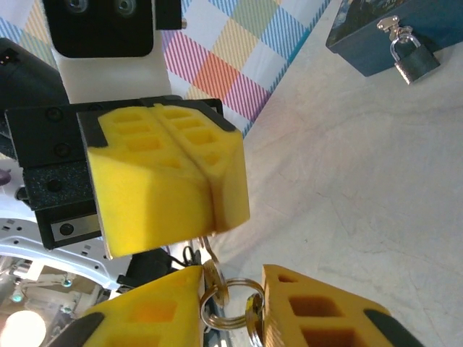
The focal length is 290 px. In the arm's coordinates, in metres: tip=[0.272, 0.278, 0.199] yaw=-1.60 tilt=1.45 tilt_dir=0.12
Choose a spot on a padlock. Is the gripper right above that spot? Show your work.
Padlock: at (414, 61)
Spot straight below the gripper: (232, 281)
Error right in the picture ≈ 0.113 m
Error up in the picture ≈ 0.252 m
Picture right, in the arm's axes = (cos(yaw), sin(yaw)) = (cos(-1.60), sin(-1.60)) = (-0.029, -1.000)
Picture up, in the arm's axes = (-sin(yaw), cos(yaw)) = (1.000, -0.029)
Move = error right × picture right + error up × picture up = 0.113 × (-0.029, -1.000) + 0.252 × (1.000, -0.029) = (0.249, -0.120) m
Target = tip + move = (0.272, 0.278) + (0.249, -0.120) = (0.521, 0.158) m
Distance to move = √(0.249² + (-0.120)²) = 0.276 m
Lined up (within 0.02 m)? 0.276 ≥ 0.02, so no
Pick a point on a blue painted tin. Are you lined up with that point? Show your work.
Blue painted tin: at (362, 32)
Spot straight below the gripper: (232, 281)
Error right in the picture ≈ 0.102 m
Error up in the picture ≈ 0.295 m
Picture right, in the arm's axes = (cos(yaw), sin(yaw)) = (cos(-1.60), sin(-1.60)) = (-0.029, -1.000)
Picture up, in the arm's axes = (-sin(yaw), cos(yaw)) = (1.000, -0.029)
Move = error right × picture right + error up × picture up = 0.102 × (-0.029, -1.000) + 0.295 × (1.000, -0.029) = (0.292, -0.111) m
Target = tip + move = (0.272, 0.278) + (0.292, -0.111) = (0.564, 0.167) m
Distance to move = √(0.292² + (-0.111)²) = 0.312 m
Lined up (within 0.02 m)? 0.312 ≥ 0.02, so no
